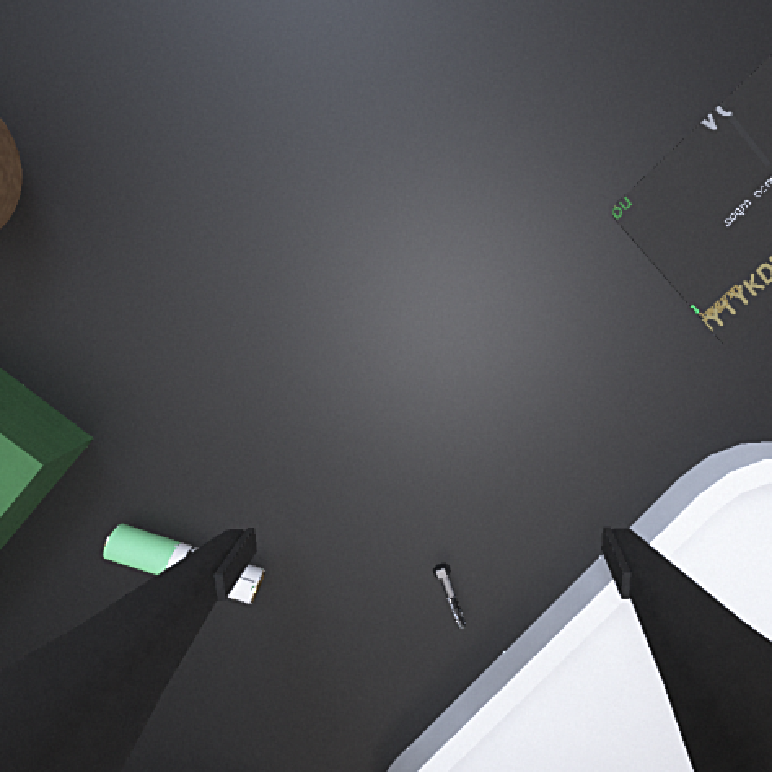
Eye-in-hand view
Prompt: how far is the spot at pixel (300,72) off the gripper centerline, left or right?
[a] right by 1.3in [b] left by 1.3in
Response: b

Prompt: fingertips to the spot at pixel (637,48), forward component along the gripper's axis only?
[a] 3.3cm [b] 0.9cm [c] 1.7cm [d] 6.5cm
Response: a

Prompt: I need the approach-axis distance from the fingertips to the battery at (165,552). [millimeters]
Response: 14mm

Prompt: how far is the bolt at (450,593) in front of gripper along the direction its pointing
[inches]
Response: 0.8in

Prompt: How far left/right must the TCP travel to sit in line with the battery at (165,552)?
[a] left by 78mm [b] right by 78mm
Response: a

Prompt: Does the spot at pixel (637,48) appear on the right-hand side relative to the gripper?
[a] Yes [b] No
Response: a

